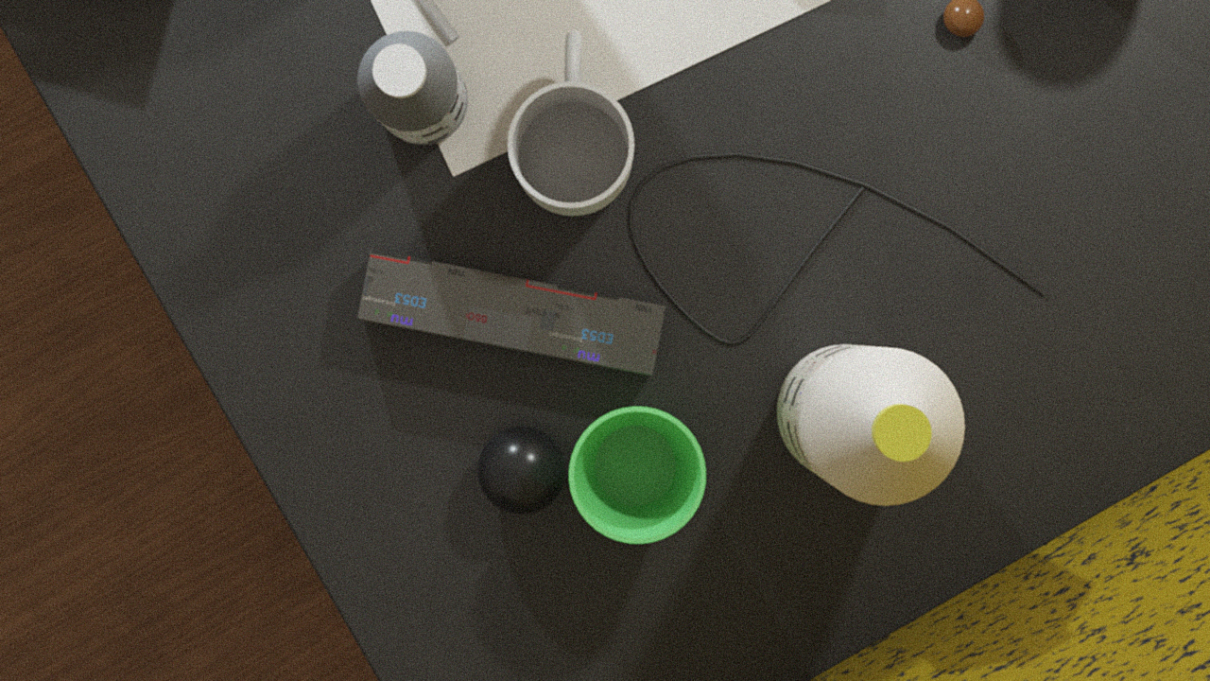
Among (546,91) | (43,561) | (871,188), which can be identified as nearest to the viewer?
(546,91)

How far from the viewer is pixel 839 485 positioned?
133.1 cm

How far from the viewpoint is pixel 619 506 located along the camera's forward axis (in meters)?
1.551

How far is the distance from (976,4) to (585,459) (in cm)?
38.7

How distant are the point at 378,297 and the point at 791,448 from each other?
11.00 inches

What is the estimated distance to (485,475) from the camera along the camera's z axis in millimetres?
1522

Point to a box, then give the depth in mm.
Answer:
(510, 312), 1524 mm

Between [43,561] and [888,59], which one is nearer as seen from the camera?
[888,59]

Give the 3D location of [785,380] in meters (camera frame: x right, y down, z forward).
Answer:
(0.118, 0.026, 1.565)

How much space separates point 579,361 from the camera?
5.003 ft

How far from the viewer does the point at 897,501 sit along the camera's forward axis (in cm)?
133.2

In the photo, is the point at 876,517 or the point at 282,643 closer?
the point at 876,517

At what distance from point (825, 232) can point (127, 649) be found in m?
0.949

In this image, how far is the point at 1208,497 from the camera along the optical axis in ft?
4.673

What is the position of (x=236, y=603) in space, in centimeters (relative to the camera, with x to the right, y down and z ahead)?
(-34.1, 24.4, 221.8)

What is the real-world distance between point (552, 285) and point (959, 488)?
299 mm

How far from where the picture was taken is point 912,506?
1.568m

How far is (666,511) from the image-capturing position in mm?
1514
